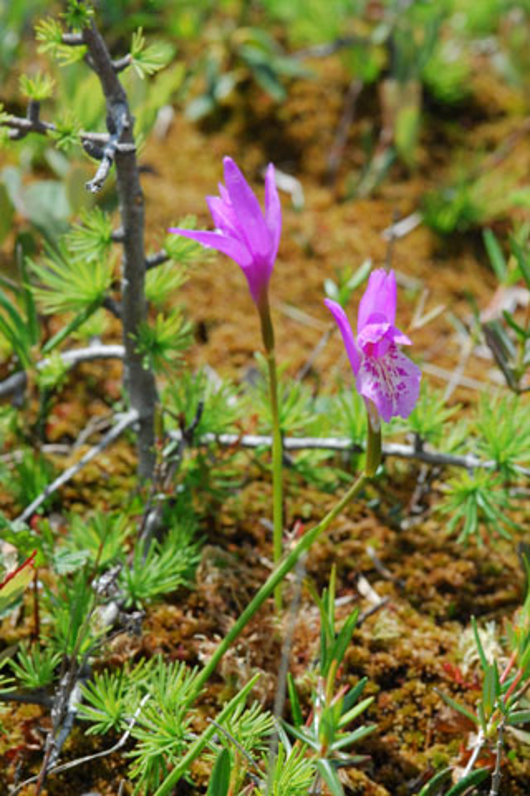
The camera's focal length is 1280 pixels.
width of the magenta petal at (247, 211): 0.7 centimetres
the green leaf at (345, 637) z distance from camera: 38.3 centimetres
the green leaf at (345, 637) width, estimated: 0.4 centimetres
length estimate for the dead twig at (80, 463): 5.7 centimetres
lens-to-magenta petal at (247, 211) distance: 36.6 centimetres
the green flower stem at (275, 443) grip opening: 0.3 centimetres
